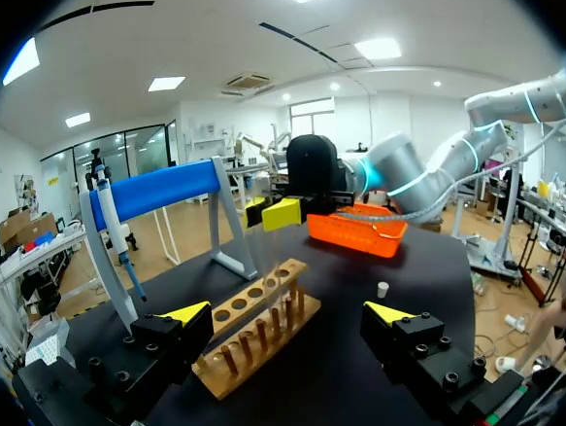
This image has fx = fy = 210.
Compute the depth of the point at (x=331, y=81) in camera coordinates. (in cm) A rough figure will do. Leave out the unit.

373

Compute the depth of the point at (x=368, y=94) in camera coordinates. (in cm) A rough figure will do. Leave out the unit.

447

Compute the depth of the point at (x=336, y=380) in camera coordinates. (in cm) A rough figure will do. Leave out the unit.

20

